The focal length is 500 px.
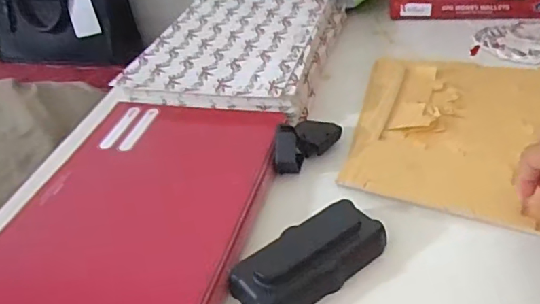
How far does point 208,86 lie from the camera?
487 mm

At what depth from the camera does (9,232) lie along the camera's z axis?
37.7cm

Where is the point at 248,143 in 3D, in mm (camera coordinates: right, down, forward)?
(-19, -8, 469)

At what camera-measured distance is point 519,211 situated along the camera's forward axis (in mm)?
358

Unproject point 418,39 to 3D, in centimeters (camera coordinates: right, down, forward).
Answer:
(17.8, -13.4, 60.0)

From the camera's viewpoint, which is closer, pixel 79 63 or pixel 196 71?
pixel 196 71

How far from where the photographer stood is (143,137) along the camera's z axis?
1.535ft

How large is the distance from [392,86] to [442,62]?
6.8cm

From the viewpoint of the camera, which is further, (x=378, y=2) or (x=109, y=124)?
(x=378, y=2)

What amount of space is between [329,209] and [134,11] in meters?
0.755

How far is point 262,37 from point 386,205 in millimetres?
267

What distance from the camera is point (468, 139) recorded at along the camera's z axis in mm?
427

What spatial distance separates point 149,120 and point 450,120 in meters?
0.278

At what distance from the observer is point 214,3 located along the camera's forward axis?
655 millimetres

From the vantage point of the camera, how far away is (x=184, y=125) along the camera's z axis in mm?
479

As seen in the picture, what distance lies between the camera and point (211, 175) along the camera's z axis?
456mm

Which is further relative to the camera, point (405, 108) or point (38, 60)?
point (38, 60)

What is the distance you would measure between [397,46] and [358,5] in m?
0.111

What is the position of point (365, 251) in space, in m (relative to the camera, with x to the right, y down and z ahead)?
(0.065, 0.067, 0.341)

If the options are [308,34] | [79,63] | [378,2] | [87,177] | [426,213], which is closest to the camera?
[426,213]

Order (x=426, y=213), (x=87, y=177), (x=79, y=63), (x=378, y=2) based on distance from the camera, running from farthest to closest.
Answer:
(x=79, y=63) > (x=378, y=2) > (x=87, y=177) > (x=426, y=213)

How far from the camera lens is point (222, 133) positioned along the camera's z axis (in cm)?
47.5

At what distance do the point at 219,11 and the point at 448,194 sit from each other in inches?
15.16
